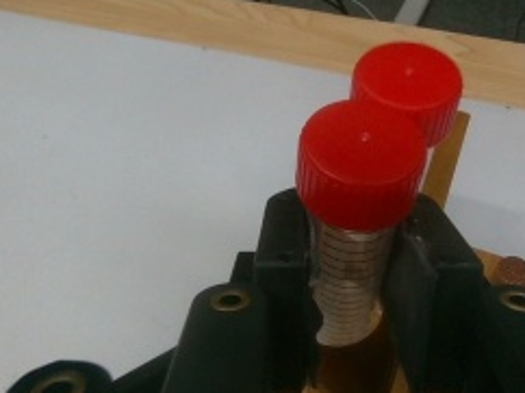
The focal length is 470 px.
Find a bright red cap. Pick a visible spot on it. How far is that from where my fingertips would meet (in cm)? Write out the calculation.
Where the fingertips would meet: at (338, 231), depth ≈ 11.2 cm
Bright red cap: at (361, 144), depth ≈ 7.8 cm
Forward = object depth − fingertip depth = 7.8 − 11.2 = -3.4 cm
Right of the fingertips ≈ 0.1 cm
Down from the fingertips ≈ -1.6 cm
Straight-line distance = √(forward² + right² + down²) = √((-3.4)² + 0.1² + (-1.6)²) = 3.8 cm
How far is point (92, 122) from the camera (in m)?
0.28
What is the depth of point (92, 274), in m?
0.22
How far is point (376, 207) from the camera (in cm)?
7.7
